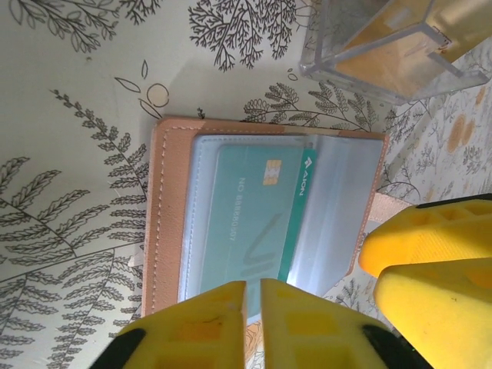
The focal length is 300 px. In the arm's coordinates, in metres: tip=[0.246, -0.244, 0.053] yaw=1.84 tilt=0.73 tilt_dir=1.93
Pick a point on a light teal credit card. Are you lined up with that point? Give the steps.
Light teal credit card: at (257, 177)
Spot straight below the gripper: (199, 251)
Error right in the image ≈ 0.028 m
Error up in the image ≈ 0.025 m
Image right, in the arm's axes = (cos(yaw), sin(yaw)) = (cos(1.84), sin(1.84)) = (-0.266, 0.964)
Image up, in the arm's axes = (-sin(yaw), cos(yaw)) = (-0.964, -0.266)
Move = error right * image right + error up * image up = 0.028 * (-0.266, 0.964) + 0.025 * (-0.964, -0.266) = (-0.032, 0.020) m
Goal = tip + move = (0.246, -0.244) + (-0.032, 0.020) = (0.214, -0.224) m
Length of the move = sqrt((-0.032)^2 + 0.020^2) = 0.038 m
Lined up (within 0.02 m)? 0.038 >= 0.02, so no
